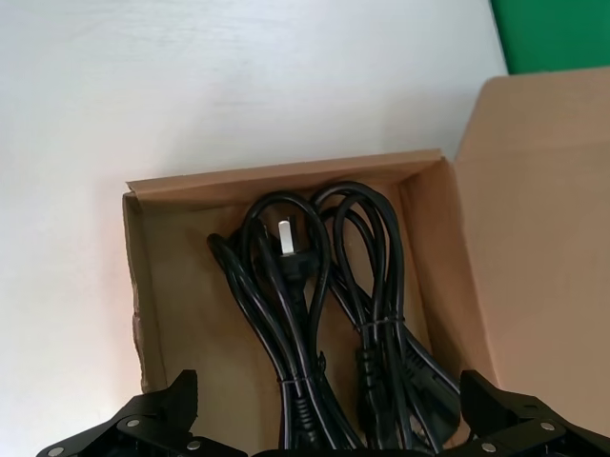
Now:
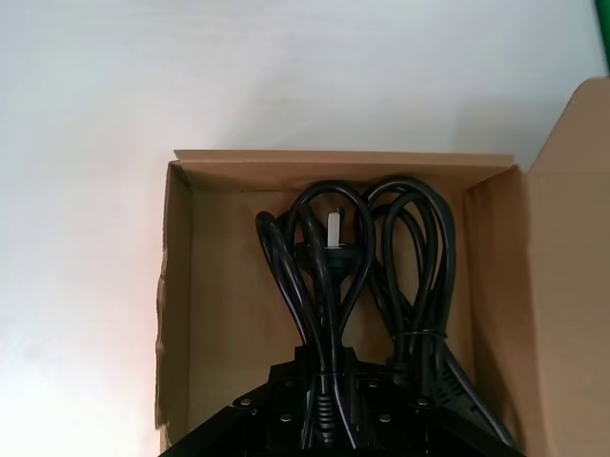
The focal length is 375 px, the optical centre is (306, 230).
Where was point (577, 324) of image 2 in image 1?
[504, 296]
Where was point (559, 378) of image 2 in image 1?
[494, 343]
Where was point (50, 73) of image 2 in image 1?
out of view
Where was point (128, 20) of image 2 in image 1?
[56, 22]
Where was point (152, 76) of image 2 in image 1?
[91, 84]
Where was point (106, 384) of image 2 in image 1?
[67, 413]
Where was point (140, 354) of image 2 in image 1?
[103, 376]
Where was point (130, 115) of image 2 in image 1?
[69, 125]
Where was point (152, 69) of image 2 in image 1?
[89, 76]
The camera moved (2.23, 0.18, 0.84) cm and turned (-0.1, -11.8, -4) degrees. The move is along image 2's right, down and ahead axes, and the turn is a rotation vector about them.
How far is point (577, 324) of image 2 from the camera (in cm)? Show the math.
Same point in image 1: (504, 296)
Lens distortion: small
Without the rotation = (504, 296) rotated by (0.1, 11.8, 4) degrees = (610, 324)
Parallax in x = 610 - 577 = 33 px
Pixels from centre = 610 - 306 = 304 px
Depth = (focal length · move right - pixels from centre · move ahead) / parallax = (375 · 2.23 - 304 · 0.84) / 33 = (836.25 - 255.36) / 33 = 580.89 / 33 = 17.6 cm
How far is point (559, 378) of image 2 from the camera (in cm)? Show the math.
Same point in image 1: (494, 343)
Lens distortion: small
Without the rotation = (494, 343) rotated by (0.1, 11.8, 4) degrees = (593, 375)
Parallax in x = 593 - 559 = 34 px
Pixels from centre = 593 - 306 = 287 px
Depth = (focal length · move right - pixels from centre · move ahead) / parallax = (375 · 2.23 - 287 · 0.84) / 34 = (836.25 - 241.08) / 34 = 595.17 / 34 = 17.5 cm
